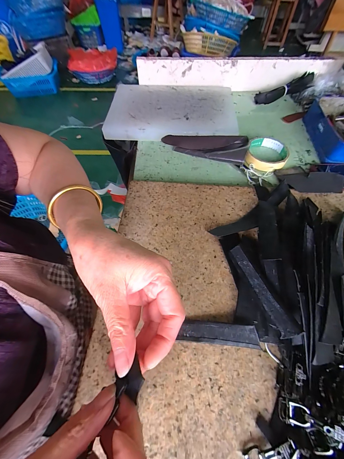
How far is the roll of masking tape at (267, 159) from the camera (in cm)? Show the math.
Edges: (245, 155), (289, 155)
Real span ~ 9.1 cm
Span in the image = 289 - 245 = 44 px
Focal length ~ 200 px
Distance = focal length * real span / span in the image = 200 * 9.1 / 44 = 41.4 cm
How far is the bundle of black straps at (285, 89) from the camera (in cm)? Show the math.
Edges: (254, 102), (314, 76)
Real span ~ 17.7 cm
Span in the image = sqrt((314 - 254)**2 + (102 - 76)**2) = 65 px
Distance = focal length * real span / span in the image = 200 * 17.7 / 65 = 54.5 cm
